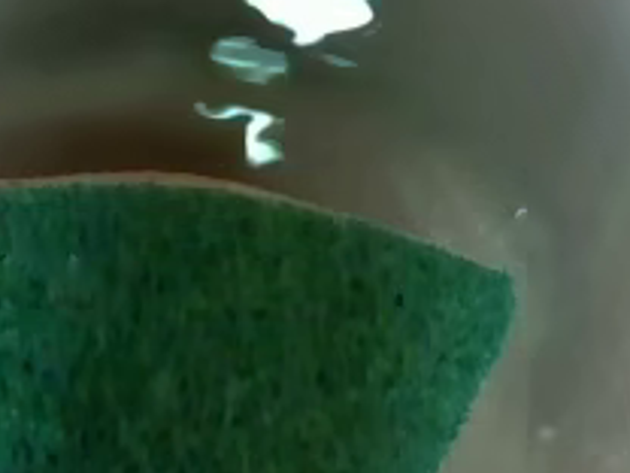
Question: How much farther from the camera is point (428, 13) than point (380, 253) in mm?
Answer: 32 mm.

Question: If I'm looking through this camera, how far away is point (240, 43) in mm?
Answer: 110 mm.

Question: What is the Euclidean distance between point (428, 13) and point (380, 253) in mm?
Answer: 41 mm.

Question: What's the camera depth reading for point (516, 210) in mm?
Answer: 118 mm.

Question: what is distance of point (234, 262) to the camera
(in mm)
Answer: 76 mm.

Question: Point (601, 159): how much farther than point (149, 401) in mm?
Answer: 47 mm.

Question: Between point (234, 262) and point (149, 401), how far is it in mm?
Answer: 13 mm.

